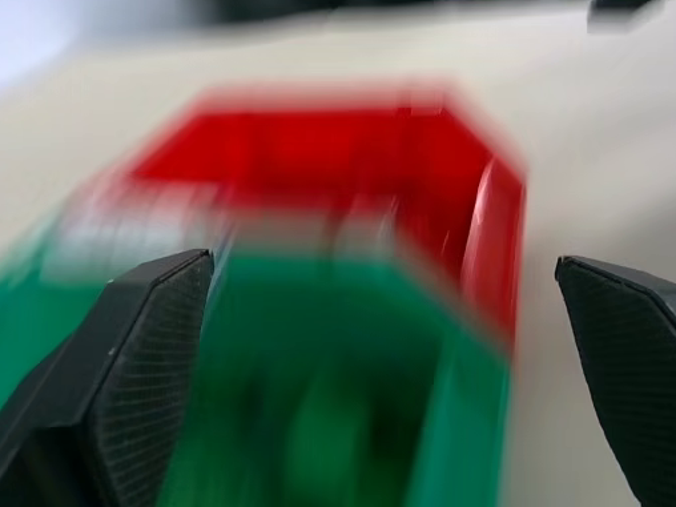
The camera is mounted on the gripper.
Where along the depth axis is the green bin located at (324, 450), counting from the camera?
Answer:
~16.8 centimeters
Please tell me the depth of the point at (418, 306) as seen from the camera.
Answer:
~15.7 centimeters
Work out how far the point at (359, 438) is from the green bin located at (324, 450).
Answer:
~1.2 centimeters
